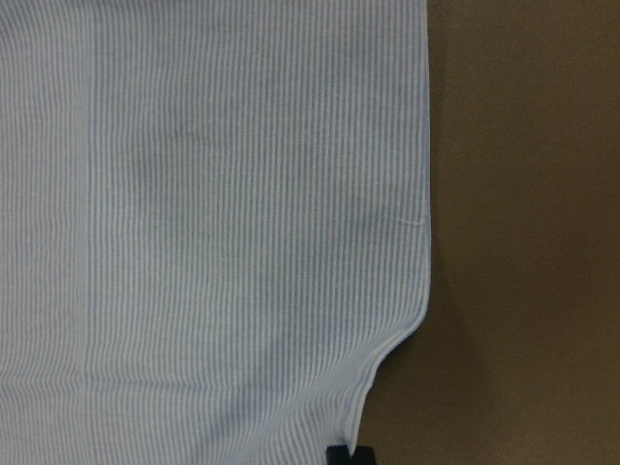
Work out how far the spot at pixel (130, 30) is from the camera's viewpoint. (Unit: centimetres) 20.3
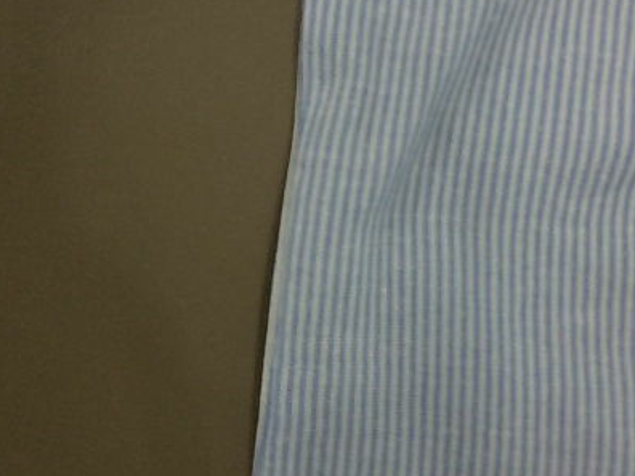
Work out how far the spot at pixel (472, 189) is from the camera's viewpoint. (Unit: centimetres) 14.9
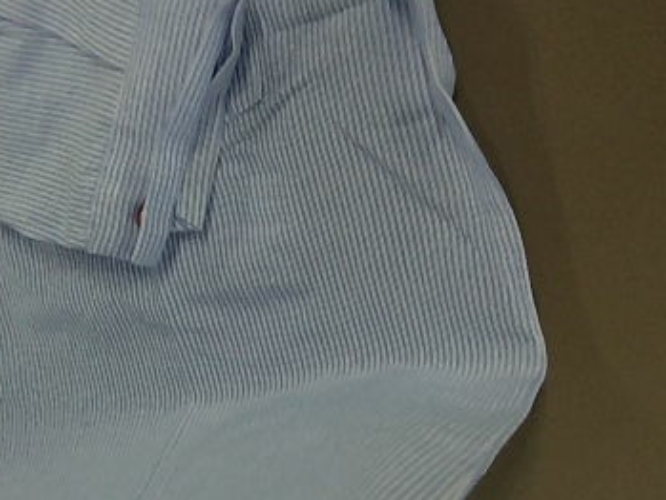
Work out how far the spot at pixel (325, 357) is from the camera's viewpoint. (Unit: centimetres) 31.7
